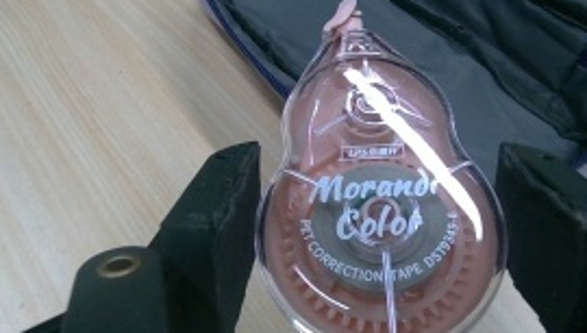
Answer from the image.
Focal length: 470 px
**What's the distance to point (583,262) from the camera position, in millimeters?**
67 millimeters

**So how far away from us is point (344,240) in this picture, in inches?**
3.4 inches

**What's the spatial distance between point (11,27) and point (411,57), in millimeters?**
209 millimeters

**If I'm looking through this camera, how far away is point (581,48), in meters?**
0.207 meters

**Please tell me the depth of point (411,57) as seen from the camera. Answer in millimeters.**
242 millimeters

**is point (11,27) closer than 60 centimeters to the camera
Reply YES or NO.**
YES

